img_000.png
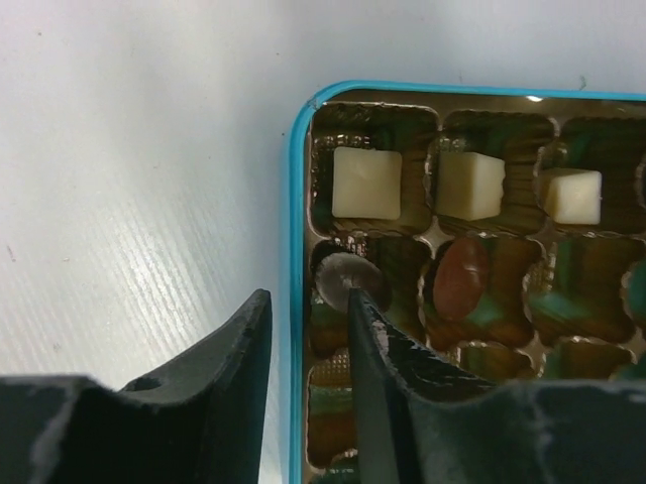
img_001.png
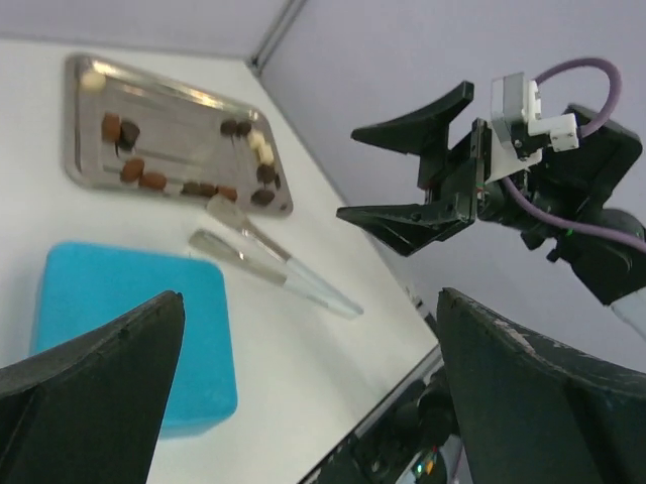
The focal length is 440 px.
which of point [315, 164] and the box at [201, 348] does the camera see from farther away point [315, 164]
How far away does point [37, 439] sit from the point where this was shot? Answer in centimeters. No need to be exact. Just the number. 7
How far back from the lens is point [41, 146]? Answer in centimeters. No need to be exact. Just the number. 54
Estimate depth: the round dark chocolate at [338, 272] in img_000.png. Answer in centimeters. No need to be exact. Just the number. 17
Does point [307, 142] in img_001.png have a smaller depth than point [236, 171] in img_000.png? no
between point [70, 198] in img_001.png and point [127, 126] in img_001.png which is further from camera point [127, 126] in img_001.png
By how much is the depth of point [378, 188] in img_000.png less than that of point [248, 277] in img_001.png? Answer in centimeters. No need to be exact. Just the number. 45
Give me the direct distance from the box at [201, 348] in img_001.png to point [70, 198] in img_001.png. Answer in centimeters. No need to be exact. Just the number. 25
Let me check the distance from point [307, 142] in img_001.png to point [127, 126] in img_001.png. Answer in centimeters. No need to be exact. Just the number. 44
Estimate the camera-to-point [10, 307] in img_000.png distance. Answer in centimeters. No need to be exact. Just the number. 18
